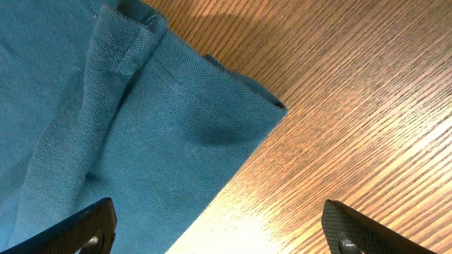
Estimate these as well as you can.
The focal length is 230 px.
Operator: Quick one: fingertip distance to the blue fabric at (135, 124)?
[a] 0.261 meters [b] 0.148 meters [c] 0.048 meters [d] 0.084 meters
Robot: [d]
